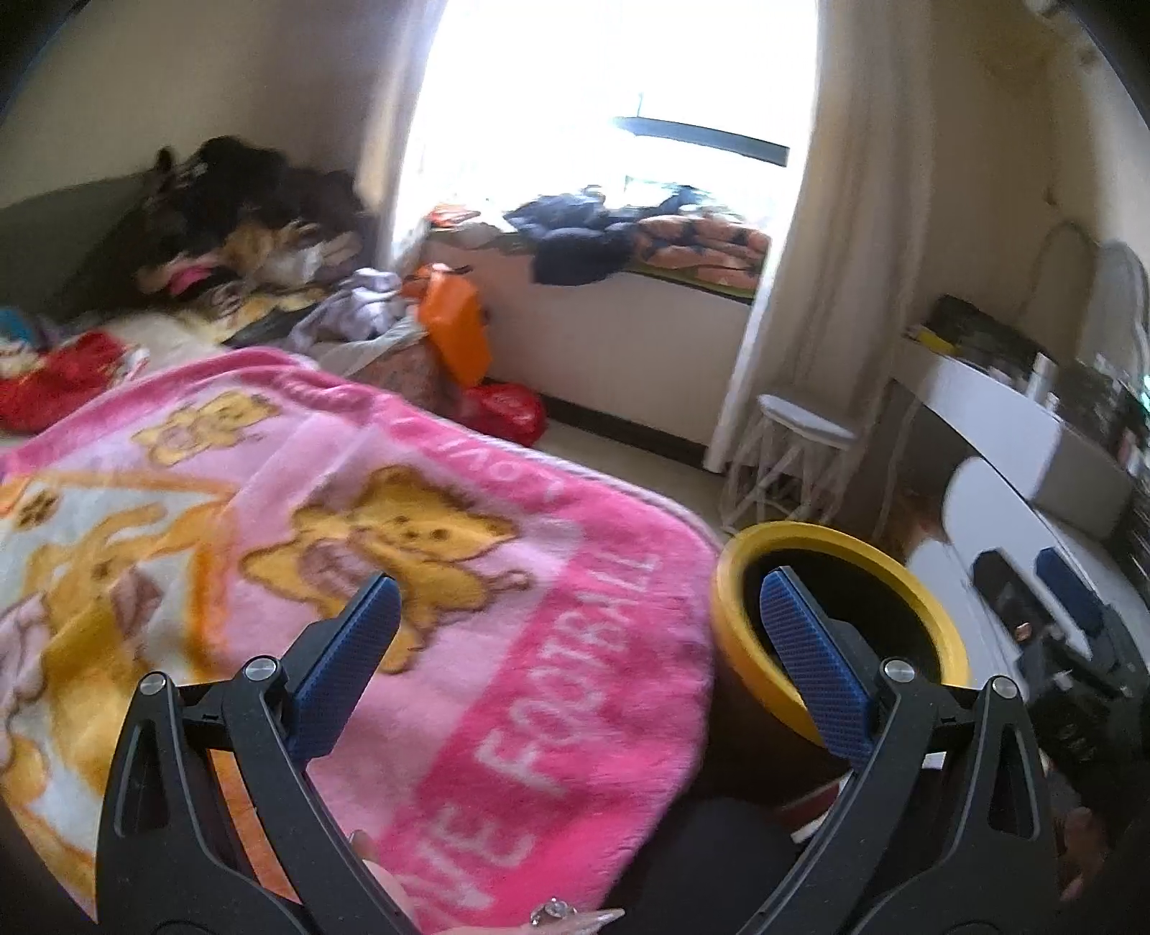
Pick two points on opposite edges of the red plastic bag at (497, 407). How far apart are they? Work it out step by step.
True span ~ 33.2 cm
Edges: (462, 397), (546, 423)
Apparent span = sqrt((546 - 462)**2 + (423 - 397)**2) = 88 px
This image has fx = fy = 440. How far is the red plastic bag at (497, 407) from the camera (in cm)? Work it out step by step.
Distance from the camera = focal length * true span / apparent span = 440 * 33.2 / 88 = 166.0 cm
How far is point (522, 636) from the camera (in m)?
0.28
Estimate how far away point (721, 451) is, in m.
1.34
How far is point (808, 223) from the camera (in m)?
1.04
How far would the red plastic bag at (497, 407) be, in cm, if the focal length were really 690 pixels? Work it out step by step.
Distance from the camera = focal length * true span / apparent span = 690 * 33.2 / 88 = 260.3 cm
